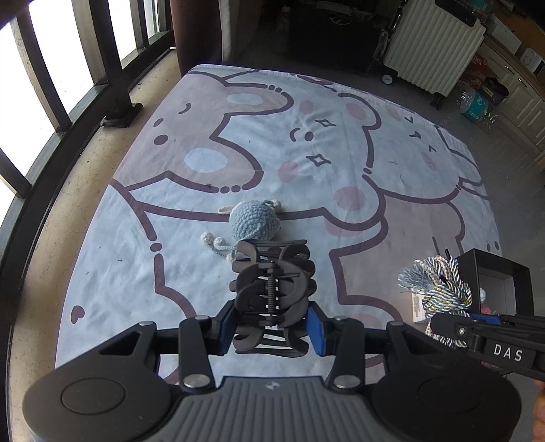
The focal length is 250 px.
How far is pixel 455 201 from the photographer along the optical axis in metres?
0.39

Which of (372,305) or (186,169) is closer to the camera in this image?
(372,305)

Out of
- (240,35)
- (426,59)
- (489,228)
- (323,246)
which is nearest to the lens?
(323,246)

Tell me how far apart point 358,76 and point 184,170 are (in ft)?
3.07

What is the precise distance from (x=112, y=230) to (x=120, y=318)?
12.0 centimetres

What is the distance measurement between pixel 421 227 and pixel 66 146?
586mm

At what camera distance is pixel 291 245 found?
0.17 m

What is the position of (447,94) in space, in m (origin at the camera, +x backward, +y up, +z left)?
(-0.792, 0.712, -0.810)

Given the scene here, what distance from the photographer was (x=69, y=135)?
0.29 m

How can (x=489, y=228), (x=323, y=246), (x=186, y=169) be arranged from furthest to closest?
(x=489, y=228) → (x=186, y=169) → (x=323, y=246)

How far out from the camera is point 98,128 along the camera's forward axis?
0.43m

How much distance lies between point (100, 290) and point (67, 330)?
8.0cm

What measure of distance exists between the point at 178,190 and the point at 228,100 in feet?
0.72

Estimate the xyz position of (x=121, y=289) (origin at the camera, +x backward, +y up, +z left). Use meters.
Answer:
(-0.266, -0.049, 0.180)

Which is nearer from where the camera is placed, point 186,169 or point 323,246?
point 323,246

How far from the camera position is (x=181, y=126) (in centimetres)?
37.3

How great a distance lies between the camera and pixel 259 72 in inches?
17.77

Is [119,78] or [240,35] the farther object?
[240,35]

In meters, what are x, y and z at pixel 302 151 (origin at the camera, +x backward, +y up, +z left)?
(-0.373, 0.151, -0.048)

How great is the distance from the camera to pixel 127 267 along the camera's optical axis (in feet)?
0.91

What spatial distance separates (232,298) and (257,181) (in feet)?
0.53

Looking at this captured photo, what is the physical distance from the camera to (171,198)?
0.32m

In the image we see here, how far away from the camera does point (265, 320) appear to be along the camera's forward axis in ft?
0.48
